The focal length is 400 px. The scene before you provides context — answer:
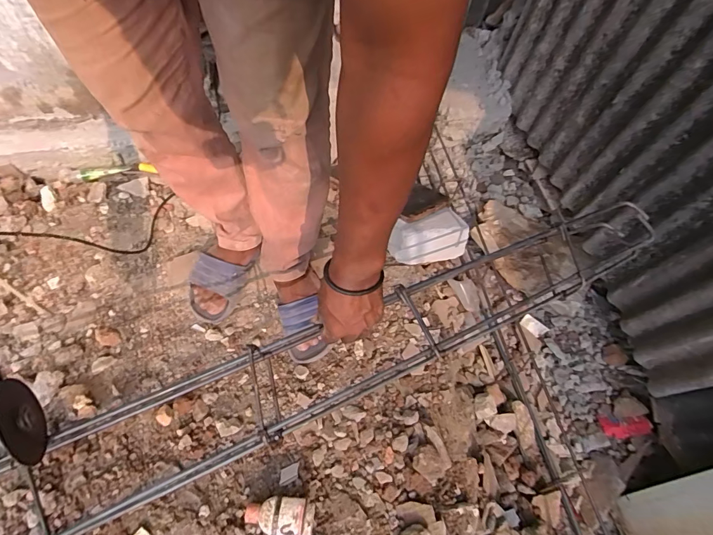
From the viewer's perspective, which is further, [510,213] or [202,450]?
[510,213]

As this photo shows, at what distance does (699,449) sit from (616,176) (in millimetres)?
652

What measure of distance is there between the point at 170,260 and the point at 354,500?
2.086ft

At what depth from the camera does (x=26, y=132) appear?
3.203ft

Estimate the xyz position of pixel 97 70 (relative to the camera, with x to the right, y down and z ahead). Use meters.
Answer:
(-0.293, -0.223, 0.450)

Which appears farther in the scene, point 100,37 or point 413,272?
point 413,272

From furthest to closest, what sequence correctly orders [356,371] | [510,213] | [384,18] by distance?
[510,213] > [356,371] > [384,18]

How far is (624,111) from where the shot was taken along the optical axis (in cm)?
93.6

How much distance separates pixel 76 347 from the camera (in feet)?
2.558

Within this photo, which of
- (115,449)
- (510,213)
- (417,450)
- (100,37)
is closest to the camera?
(100,37)

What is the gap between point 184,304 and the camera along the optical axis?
858 mm

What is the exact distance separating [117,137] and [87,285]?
475 mm

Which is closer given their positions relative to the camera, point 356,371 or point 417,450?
point 417,450

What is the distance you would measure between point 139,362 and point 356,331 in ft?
1.735

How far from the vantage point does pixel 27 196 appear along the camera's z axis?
36.82 inches

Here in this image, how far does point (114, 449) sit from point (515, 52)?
1423 millimetres

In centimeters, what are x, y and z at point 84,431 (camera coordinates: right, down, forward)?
(-43.8, 26.4, 64.0)

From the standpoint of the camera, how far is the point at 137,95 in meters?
0.483

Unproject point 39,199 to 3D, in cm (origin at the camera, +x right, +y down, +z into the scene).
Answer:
(-75.6, -16.1, 95.1)

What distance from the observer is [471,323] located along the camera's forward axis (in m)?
1.070

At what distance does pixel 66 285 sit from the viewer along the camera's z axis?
2.860 feet

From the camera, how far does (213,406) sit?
707 millimetres

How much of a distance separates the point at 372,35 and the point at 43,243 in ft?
3.206
